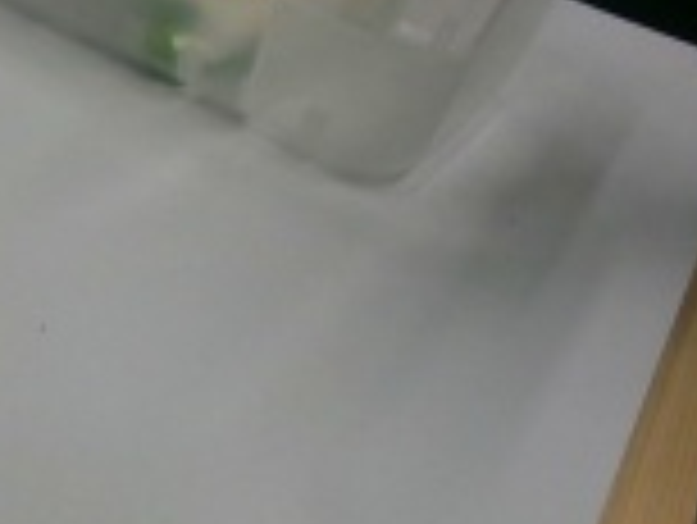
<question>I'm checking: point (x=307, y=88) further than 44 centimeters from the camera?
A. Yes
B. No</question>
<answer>B</answer>
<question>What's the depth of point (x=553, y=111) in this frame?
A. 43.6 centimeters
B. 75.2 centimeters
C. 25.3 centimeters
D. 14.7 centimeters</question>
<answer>A</answer>
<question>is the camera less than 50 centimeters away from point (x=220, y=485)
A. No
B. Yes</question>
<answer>B</answer>
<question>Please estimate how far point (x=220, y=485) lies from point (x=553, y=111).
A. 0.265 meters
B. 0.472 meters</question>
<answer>A</answer>
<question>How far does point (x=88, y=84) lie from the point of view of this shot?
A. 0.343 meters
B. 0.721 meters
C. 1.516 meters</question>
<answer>A</answer>
